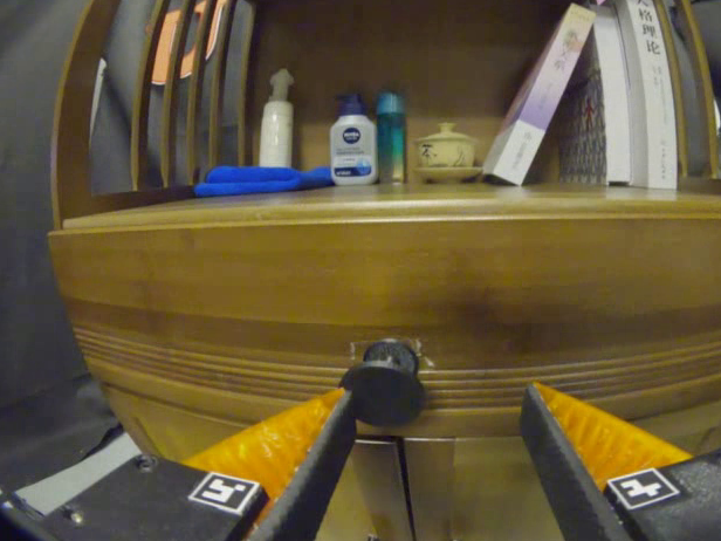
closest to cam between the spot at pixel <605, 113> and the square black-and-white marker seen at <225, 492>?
The square black-and-white marker seen at <225, 492>, I think.
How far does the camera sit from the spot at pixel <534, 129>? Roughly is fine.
Close to 0.28 m.
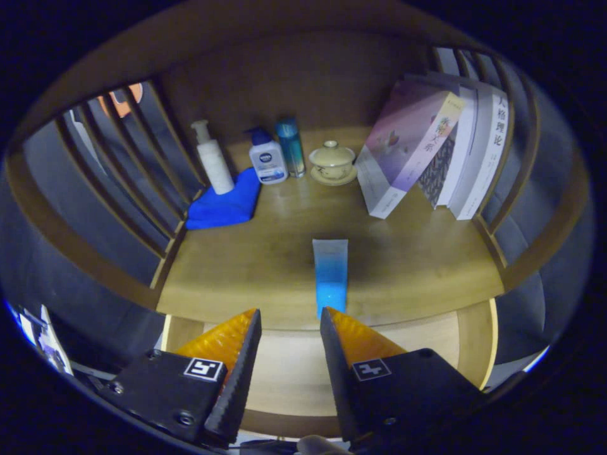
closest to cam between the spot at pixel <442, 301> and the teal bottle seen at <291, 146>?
The spot at pixel <442, 301>, I think.
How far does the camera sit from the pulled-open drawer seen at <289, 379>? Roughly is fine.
Close to 0.22 m.
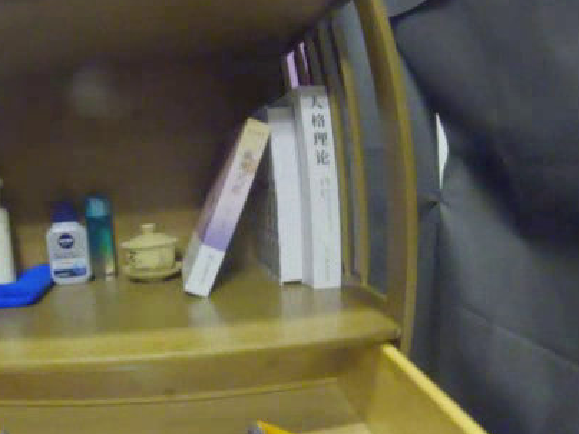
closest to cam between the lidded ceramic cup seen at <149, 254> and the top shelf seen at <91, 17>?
The top shelf, I think.
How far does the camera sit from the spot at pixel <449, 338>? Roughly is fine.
Close to 1.01 m.
